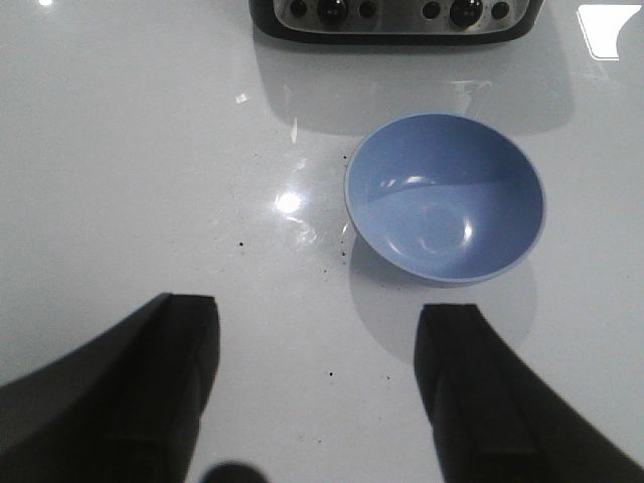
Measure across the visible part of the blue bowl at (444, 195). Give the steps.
Actual size ≈ 13.4 cm
Edge pixels: (355, 153), (535, 242)
Size in pixels = √((535 - 355)² + (242 - 153)²) = 201 px
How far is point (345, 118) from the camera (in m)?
0.437
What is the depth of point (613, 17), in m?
0.500
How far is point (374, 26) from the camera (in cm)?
44.2
